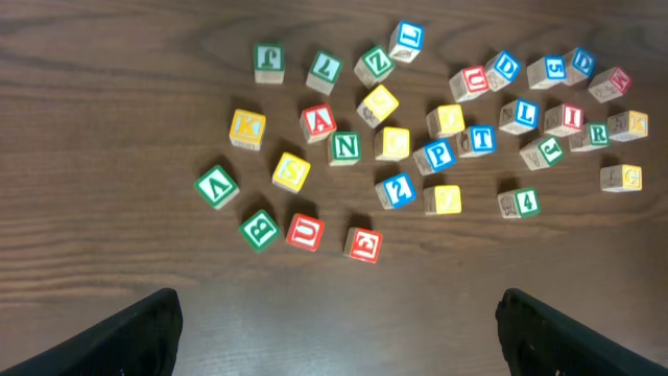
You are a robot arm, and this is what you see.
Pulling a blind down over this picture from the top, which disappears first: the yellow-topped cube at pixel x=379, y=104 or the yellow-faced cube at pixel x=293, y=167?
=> the yellow-topped cube
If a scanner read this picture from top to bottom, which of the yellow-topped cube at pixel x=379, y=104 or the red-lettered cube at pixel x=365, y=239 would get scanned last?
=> the red-lettered cube
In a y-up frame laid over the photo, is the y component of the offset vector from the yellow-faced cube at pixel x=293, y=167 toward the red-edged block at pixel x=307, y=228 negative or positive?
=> negative
